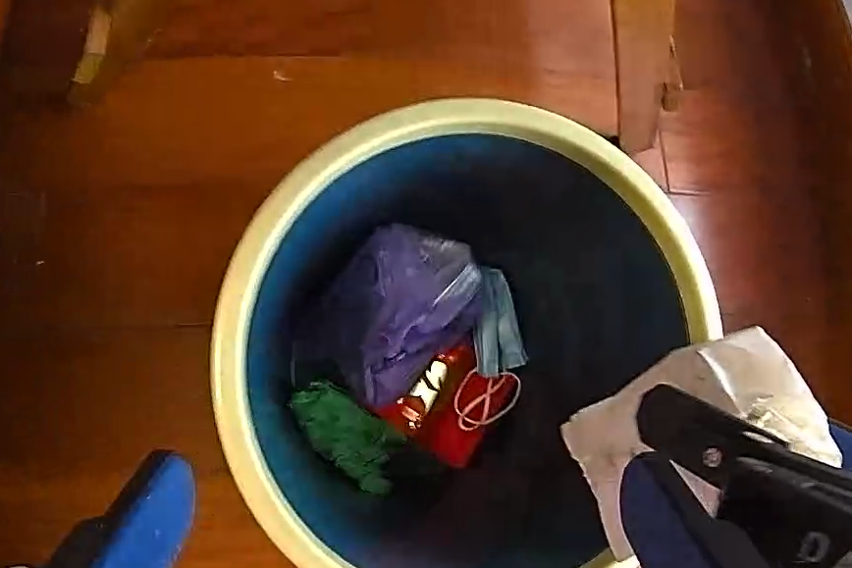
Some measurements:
If you stretched a string from the blue face mask at (x=498, y=340) straight to the purple bag at (x=404, y=296), how long would it be, in centimetres? Roughly is fine.
9 cm
What's the overall length of the purple bag, in centimetres? Roughly is fine.
13 cm
What's the actual width across the purple bag, in centimetres? Roughly is fine.
9 cm
